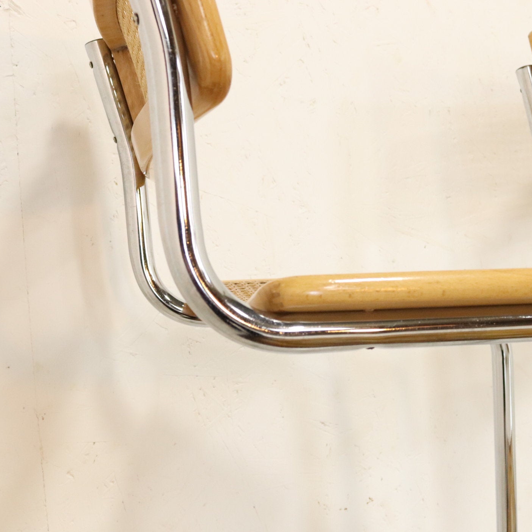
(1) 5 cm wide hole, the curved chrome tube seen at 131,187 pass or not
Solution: Yes
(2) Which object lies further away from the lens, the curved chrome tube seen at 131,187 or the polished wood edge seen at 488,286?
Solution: curved chrome tube
